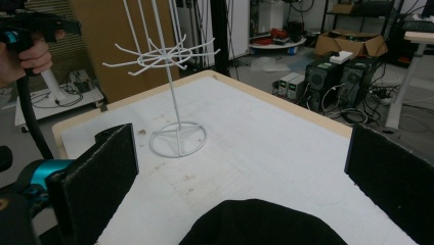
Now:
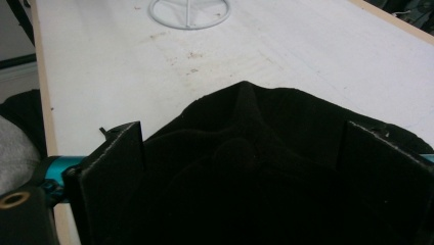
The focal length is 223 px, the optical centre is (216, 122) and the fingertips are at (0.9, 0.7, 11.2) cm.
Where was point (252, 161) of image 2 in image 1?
out of view
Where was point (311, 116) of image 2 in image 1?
[268, 218]
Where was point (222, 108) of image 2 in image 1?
[215, 223]
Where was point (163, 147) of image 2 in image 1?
out of view
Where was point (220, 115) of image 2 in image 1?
[215, 228]
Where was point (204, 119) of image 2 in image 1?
[206, 233]
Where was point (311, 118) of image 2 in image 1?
[268, 219]
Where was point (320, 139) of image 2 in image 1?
[275, 232]
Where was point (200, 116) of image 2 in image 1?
[203, 232]
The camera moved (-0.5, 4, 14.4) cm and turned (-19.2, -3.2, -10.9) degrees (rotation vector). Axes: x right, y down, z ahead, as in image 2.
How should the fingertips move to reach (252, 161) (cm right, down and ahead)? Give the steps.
In image 1: out of view, so can't triangulate
Depth ≈ 12.6 cm
Right of the camera = (x − centre x) × depth / focal length = (252 − 216) × 12.6 / 223 = 2.0 cm
Down from the camera = (y − centre y) × depth / focal length = (161 − 122) × 12.6 / 223 = 2.2 cm
From the fingertips = (right, down, depth) − fingertips = (2.0, 2.2, 12.6) − (0.9, 0.7, 11.2) = (1.1, 1.5, 1.4) cm
Would the fingertips close on that exact spot? no
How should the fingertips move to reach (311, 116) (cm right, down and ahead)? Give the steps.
In image 1: (268, 218)
Lens distortion: small
Corrected for the turn = (268, 218) rotated by (19.2, 3.2, 10.9) degrees = (265, 147)
Disparity in x = 265 − 311 = -46 px
Pixels from centre = 265 − 216 = 49 px
Depth = (focal length × move right − pixels from centre × move ahead) / disparity = (223 × (-0.5) − 49 × 14.4) / (-46) = (-111.5 − 705.6) / (-46) = -817.1 / (-46) = 17.8 cm
Right of the camera = (x − centre x) × depth / focal length = (311 − 216) × 17.8 / 223 = 7.6 cm
Down from the camera = (y − centre y) × depth / focal length = (116 − 122) × 17.8 / 223 = -0.5 cm
From the fingertips = (right, down, depth) − fingertips = (7.6, -0.5, 17.8) − (0.9, 0.7, 11.2) = (6.7, -1.2, 6.6) cm
Would the fingertips close on that exact spot? no
